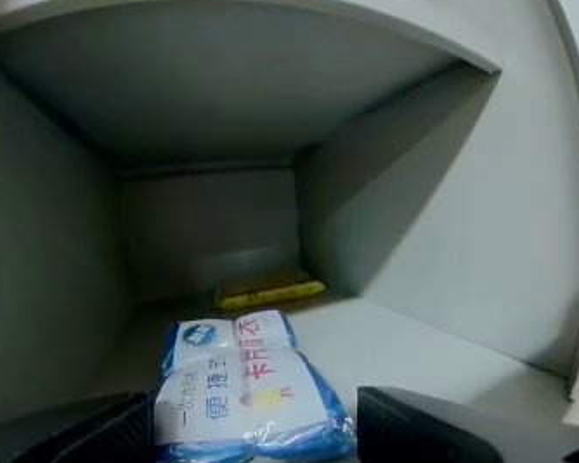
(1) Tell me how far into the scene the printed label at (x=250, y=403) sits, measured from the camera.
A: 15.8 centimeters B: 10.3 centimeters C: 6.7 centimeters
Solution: B
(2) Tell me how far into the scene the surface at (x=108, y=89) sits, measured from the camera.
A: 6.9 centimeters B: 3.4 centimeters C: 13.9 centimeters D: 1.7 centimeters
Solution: C
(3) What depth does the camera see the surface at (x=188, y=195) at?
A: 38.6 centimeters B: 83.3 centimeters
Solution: A
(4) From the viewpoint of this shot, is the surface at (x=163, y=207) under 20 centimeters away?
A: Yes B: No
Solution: B
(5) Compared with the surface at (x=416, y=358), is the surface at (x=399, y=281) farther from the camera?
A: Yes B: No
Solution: A
